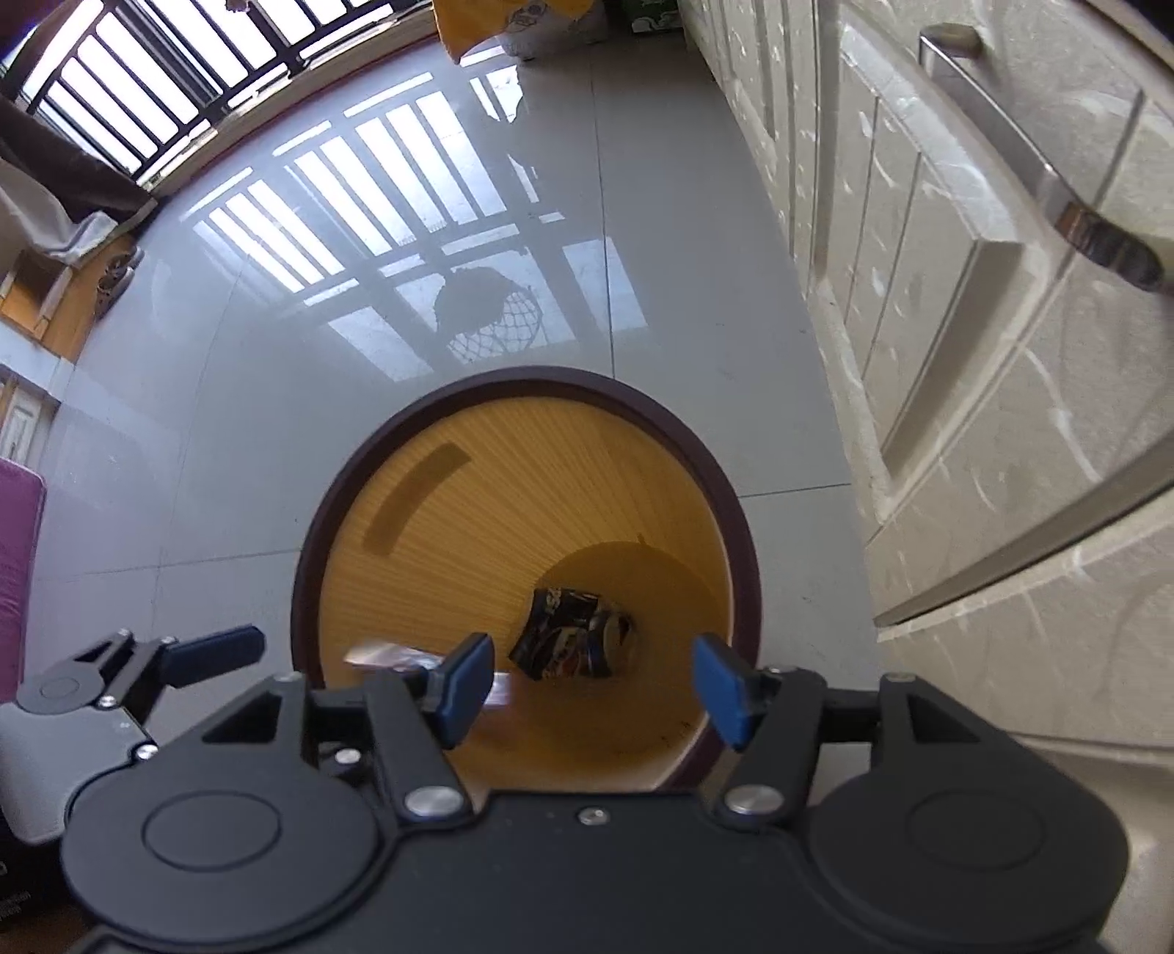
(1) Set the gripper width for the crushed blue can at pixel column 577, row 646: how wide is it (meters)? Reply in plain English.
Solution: Approximately 0.085 m.
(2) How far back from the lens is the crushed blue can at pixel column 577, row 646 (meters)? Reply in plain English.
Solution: I'd estimate 0.443 m.
